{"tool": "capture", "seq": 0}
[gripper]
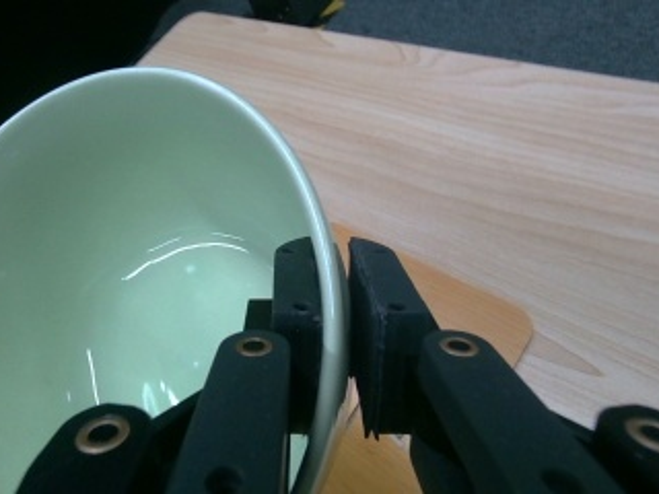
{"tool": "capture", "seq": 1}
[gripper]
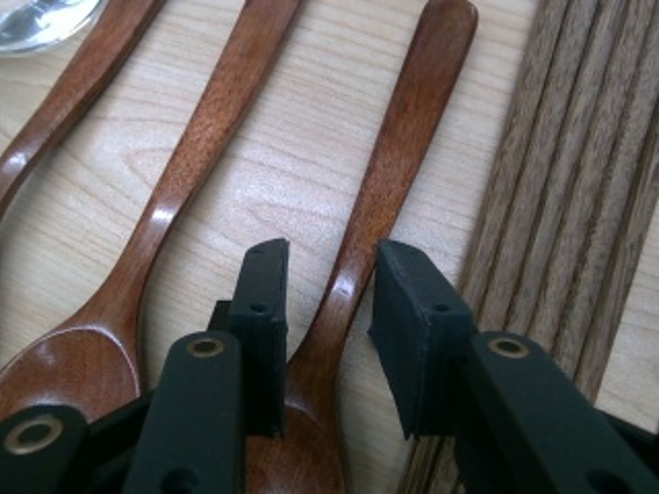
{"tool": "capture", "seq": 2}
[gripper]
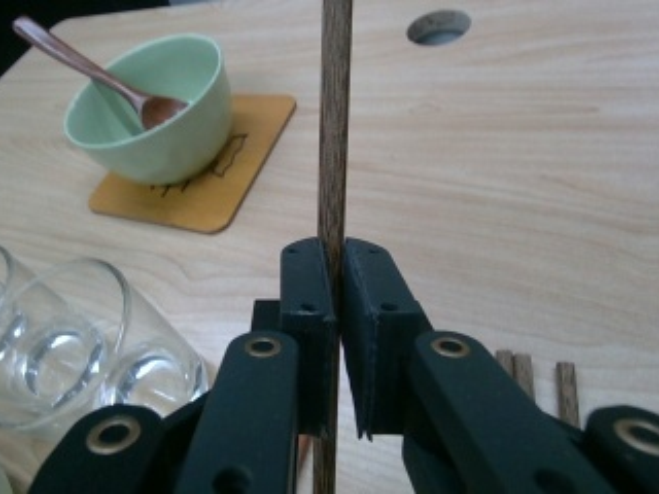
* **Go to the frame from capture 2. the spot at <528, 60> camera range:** 32 centimeters
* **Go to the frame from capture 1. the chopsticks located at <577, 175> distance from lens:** 12 centimeters
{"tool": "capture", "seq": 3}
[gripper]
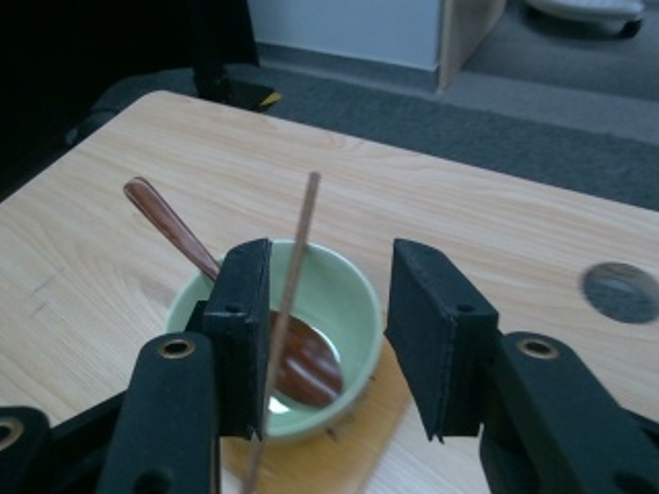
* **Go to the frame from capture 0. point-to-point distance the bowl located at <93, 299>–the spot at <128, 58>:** 148 centimeters
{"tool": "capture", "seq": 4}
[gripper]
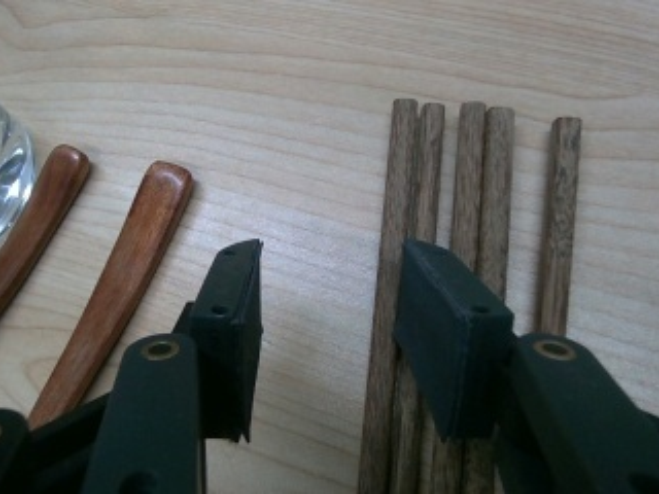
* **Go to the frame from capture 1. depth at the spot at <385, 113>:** 13 centimeters
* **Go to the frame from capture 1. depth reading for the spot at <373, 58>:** 13 centimeters
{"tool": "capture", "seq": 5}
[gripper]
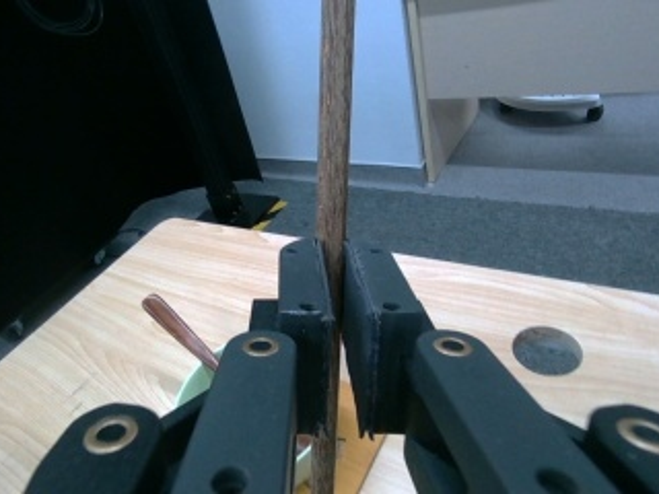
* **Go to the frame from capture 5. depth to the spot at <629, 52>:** 116 centimeters
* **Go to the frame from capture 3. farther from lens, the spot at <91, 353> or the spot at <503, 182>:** The spot at <503, 182>
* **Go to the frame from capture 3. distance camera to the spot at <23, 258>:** 39 centimeters
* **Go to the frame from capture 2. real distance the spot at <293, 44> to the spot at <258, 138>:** 13 centimeters
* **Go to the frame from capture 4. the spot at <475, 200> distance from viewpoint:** 12 centimeters
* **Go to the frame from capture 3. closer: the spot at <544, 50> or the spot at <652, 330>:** The spot at <652, 330>
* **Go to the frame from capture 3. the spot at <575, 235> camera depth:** 35 centimeters
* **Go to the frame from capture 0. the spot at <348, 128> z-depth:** 34 centimeters
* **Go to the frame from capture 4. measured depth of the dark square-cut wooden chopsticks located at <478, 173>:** 12 centimeters
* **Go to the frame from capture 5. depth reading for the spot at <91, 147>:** 148 centimeters
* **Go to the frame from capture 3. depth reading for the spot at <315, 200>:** 40 centimeters
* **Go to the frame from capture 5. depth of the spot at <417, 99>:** 149 centimeters
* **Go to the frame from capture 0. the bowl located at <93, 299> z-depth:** 18 centimeters
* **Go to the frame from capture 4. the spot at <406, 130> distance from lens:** 13 centimeters
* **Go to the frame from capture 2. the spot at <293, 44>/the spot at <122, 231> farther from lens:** The spot at <293, 44>
